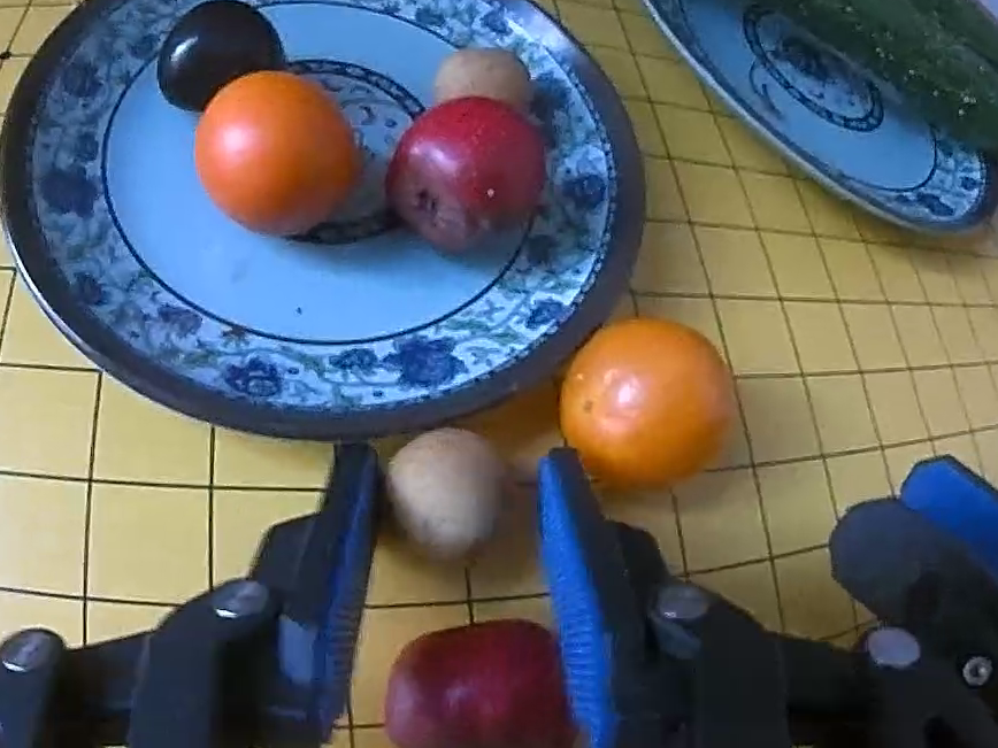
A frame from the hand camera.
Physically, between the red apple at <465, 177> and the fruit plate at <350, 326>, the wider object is the fruit plate.
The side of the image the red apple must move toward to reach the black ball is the left.
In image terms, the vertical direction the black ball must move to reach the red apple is down.
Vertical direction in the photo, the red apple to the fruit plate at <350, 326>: down.
